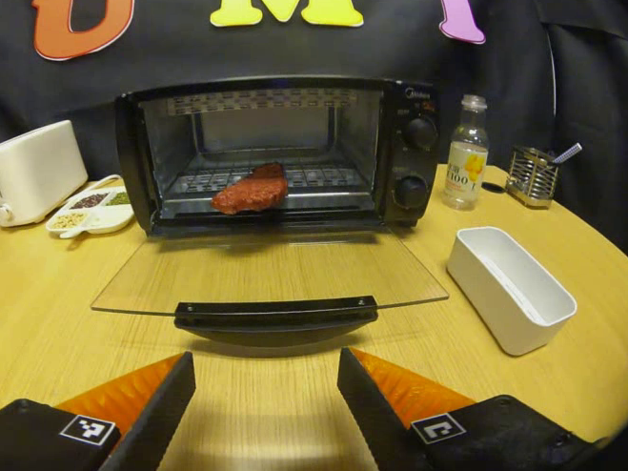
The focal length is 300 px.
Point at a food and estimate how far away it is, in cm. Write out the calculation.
Location: (251, 192)
Edges: (211, 200), (287, 182)
Size in pixels = √((287 − 211)² + (200 − 182)²) = 78 px
Real size ≈ 7.9 cm
Distance from the camera = focal length × real size ÷ size in pixels = 300 × 7.9 ÷ 78 = 30.4 cm
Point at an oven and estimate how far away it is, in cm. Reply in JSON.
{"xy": [273, 152], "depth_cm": 46.8}
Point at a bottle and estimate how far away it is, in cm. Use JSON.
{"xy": [467, 152], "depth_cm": 32.7}
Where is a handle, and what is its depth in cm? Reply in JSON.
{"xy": [274, 317], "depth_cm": 18.2}
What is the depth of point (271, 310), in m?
0.183
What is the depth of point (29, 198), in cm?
36.6
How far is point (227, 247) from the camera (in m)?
0.327
